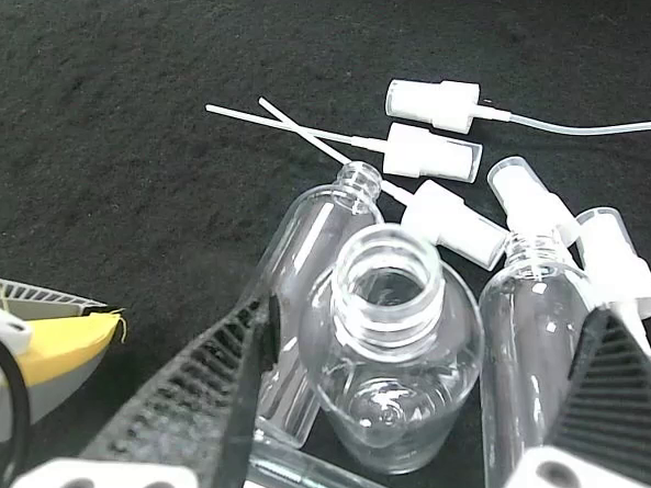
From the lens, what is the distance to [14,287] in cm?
17.0

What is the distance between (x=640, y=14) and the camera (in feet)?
0.877

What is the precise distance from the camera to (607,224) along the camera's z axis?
193mm

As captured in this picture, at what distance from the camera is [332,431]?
0.178m

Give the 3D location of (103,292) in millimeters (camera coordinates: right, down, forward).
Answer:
(-99, 22, 224)

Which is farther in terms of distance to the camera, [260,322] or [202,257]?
[202,257]

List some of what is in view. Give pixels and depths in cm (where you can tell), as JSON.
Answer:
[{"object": "upright bottle", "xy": [390, 349]}, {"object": "spray tops", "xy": [431, 104], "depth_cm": 23.7}]

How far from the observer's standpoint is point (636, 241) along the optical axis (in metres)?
0.200

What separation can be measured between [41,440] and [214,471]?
15.2 centimetres

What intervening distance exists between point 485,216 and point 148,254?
15.3cm

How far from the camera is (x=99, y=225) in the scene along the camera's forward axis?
0.802 feet

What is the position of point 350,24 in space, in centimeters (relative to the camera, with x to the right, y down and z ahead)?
(1.5, -13.0, 29.5)

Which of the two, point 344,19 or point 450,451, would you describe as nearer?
point 450,451

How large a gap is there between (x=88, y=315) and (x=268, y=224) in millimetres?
85

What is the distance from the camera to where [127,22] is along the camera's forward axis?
330mm

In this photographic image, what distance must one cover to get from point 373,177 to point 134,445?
6.02 inches

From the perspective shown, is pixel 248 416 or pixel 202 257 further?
pixel 202 257

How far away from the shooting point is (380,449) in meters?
0.133
